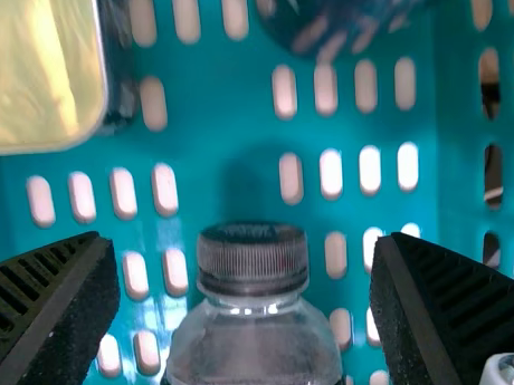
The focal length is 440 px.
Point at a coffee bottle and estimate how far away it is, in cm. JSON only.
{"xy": [253, 364], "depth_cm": 14.2}
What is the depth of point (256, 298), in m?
0.14
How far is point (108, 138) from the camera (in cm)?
18.5
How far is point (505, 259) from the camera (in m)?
0.16
